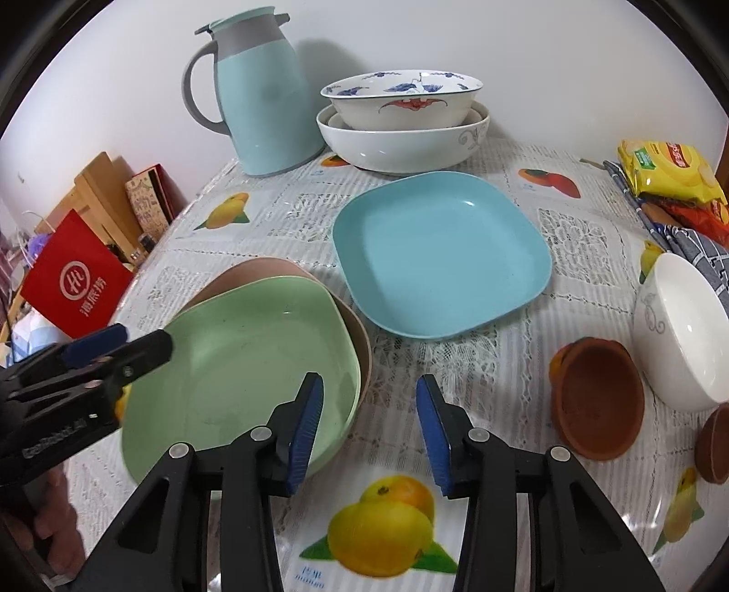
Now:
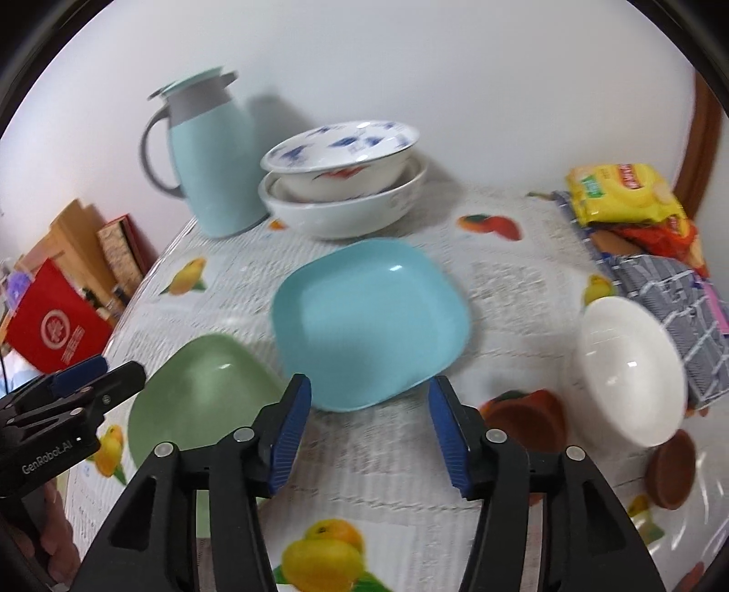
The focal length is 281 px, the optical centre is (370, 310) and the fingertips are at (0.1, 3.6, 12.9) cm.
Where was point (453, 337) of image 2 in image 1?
[534, 272]
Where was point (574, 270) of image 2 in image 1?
[630, 233]
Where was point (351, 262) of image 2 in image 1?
[419, 191]
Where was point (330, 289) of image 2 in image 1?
[396, 218]
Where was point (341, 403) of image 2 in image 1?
[416, 330]
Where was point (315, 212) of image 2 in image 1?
[381, 139]
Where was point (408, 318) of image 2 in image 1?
[483, 251]
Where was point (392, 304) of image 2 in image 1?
[466, 237]
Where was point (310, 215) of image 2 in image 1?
[374, 144]
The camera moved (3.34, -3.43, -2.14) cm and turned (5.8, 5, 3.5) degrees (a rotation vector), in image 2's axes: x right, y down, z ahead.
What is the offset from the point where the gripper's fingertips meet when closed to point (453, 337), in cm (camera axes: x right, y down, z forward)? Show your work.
In image 1: (534, 272)
Lens distortion: too large to triangulate
Depth ≈ 19.8 cm
Right of the camera ≈ 6.0 cm
Down from the camera ≈ 2.0 cm
Offset = (right, down, depth) - fingertips = (6.0, 2.0, 19.8) - (0.1, 3.6, 12.9) = (5.9, -1.6, 6.9) cm
Between the fingers? no
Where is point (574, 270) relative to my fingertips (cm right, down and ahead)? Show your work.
In image 1: (630, 233)
Lens distortion: too large to triangulate
Depth ≈ 24.9 cm
Right of the camera ≈ 22.6 cm
Down from the camera ≈ -4.5 cm
Offset = (right, down, depth) - fingertips = (22.6, -4.5, 24.9) - (0.1, 3.6, 12.9) = (22.5, -8.1, 12.0) cm
Between the fingers? no
